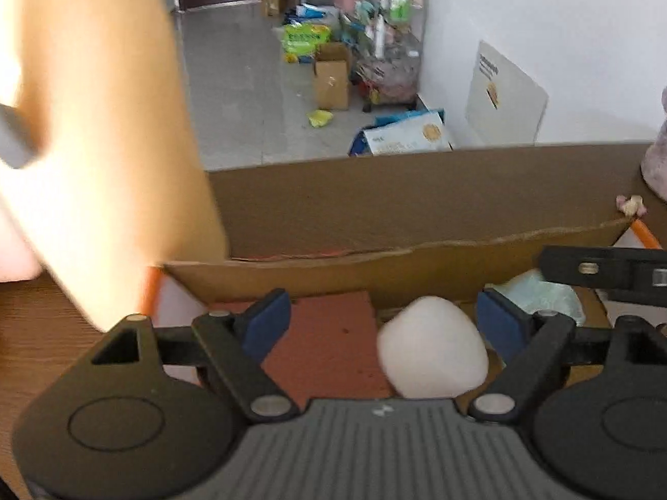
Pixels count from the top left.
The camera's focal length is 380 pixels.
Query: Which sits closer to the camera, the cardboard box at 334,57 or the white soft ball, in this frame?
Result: The white soft ball.
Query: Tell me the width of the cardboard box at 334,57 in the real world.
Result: Around 17.2 centimetres.
